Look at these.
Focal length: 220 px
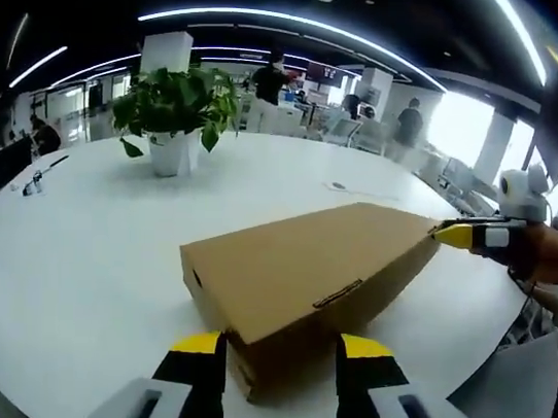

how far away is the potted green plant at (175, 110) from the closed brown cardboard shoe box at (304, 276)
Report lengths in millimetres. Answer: ~449 mm
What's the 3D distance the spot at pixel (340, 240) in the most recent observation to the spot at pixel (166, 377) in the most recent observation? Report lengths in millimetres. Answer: ~154 mm
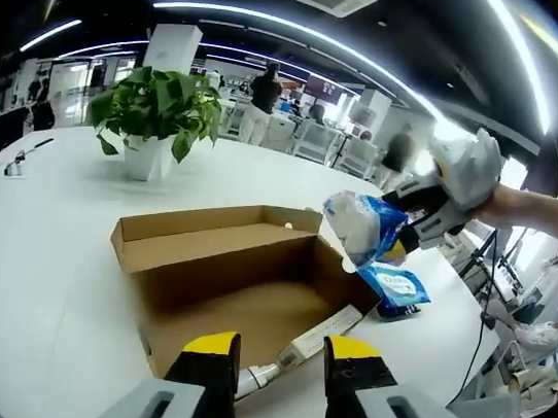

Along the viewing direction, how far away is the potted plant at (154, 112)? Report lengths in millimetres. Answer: ~360 mm
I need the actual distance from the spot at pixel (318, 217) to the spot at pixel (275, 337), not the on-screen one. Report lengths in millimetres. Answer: ~208 mm
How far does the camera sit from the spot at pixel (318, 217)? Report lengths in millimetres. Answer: ~371 mm
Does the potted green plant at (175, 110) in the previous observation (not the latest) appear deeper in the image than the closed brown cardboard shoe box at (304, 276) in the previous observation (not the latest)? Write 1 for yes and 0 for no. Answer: 1
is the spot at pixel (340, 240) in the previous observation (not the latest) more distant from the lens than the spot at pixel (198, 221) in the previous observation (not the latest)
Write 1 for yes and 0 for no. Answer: 0
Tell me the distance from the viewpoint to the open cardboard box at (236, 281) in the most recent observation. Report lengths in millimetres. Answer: ~294 mm
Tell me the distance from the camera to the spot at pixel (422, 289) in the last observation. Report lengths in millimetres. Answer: ~394 mm
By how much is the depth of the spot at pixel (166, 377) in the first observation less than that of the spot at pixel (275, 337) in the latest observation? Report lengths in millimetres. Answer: 202 mm
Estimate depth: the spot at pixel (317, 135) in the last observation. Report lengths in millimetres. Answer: ~2672 mm
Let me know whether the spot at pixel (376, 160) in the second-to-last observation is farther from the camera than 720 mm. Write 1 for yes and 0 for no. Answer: 1
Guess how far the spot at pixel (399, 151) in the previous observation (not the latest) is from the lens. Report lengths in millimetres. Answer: ~3003 mm
